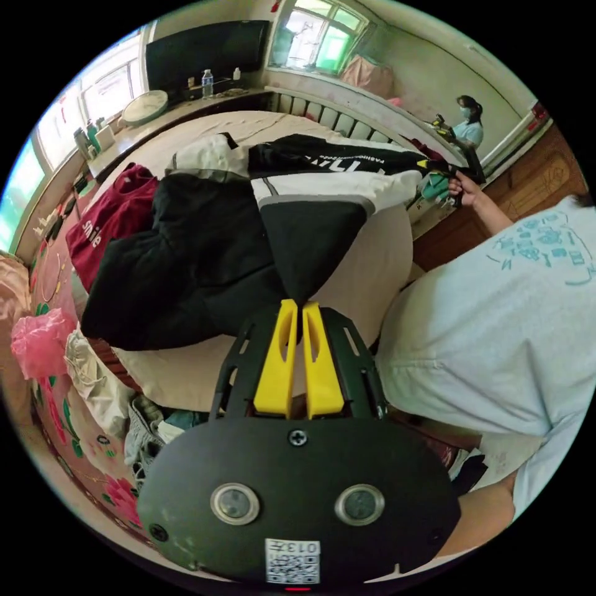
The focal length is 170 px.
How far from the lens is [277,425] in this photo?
4.9 centimetres

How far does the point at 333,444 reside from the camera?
4.4cm

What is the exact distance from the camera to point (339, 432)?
0.155 feet

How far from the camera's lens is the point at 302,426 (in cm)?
4.9

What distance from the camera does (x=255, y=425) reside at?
1.91 inches

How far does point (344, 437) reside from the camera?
4.6 centimetres
